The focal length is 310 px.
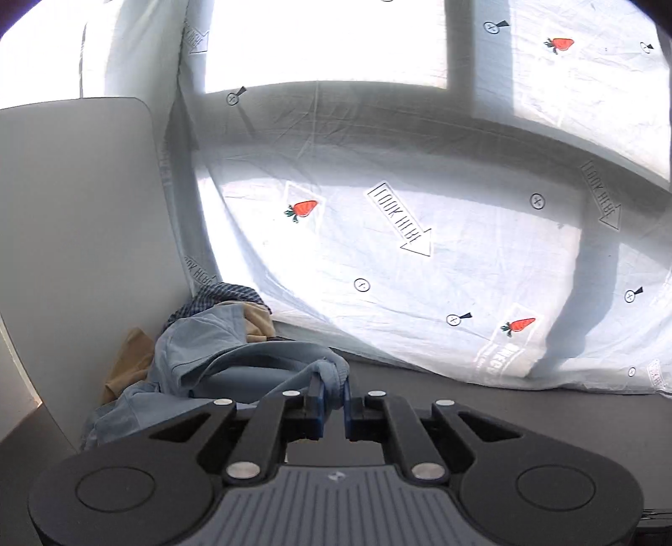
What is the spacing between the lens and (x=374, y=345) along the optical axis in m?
0.663

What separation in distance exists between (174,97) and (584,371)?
1145mm

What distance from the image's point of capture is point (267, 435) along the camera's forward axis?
76 mm

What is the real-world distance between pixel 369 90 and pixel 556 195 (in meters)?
0.372

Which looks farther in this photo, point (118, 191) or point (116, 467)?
point (118, 191)

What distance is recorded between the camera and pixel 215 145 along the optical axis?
1.778 feet

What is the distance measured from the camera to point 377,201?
1.714ft

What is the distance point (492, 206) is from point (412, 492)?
532 millimetres

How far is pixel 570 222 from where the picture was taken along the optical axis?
1.429ft

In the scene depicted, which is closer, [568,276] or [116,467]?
[116,467]

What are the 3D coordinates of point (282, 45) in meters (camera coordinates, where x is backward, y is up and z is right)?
(-0.422, 0.479, -0.096)

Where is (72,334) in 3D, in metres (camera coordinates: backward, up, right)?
(-0.360, -0.043, -0.407)

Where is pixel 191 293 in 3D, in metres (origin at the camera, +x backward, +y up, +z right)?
(-0.633, 0.028, -0.311)

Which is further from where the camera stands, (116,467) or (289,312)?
(289,312)

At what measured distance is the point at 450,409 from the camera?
0.302 feet

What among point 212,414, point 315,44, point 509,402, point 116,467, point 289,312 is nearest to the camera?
point 116,467

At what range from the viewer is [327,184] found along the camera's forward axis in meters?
0.531

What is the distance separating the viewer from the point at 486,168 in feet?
1.464

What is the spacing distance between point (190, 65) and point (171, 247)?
1.331ft

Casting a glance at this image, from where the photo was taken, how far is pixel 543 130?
15.15 inches

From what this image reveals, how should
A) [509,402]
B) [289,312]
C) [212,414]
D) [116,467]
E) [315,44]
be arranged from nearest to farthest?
[116,467] → [212,414] → [315,44] → [509,402] → [289,312]

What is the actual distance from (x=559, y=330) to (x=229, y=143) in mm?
766

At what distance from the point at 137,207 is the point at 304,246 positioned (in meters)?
0.341
